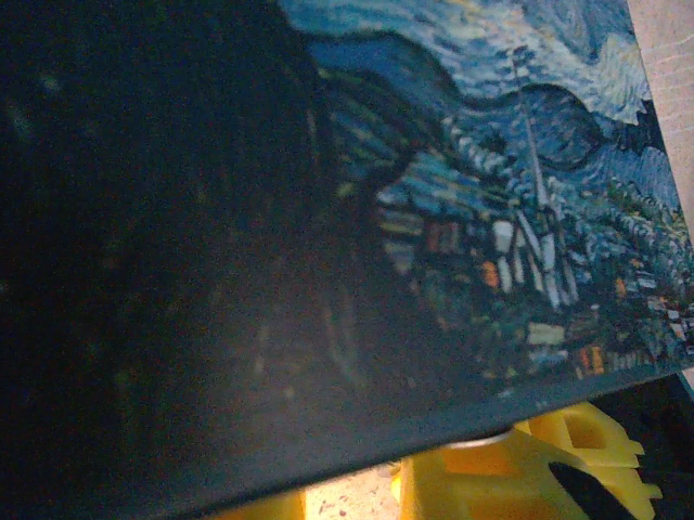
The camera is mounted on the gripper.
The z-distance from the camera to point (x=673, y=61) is 0.40 meters.
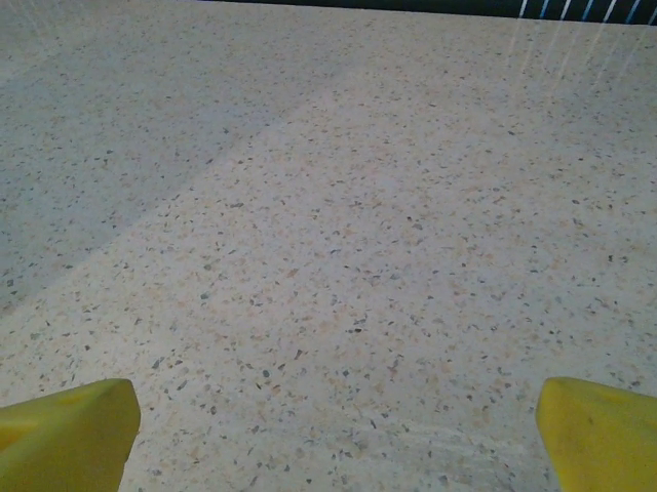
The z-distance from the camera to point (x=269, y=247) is 0.21 meters.
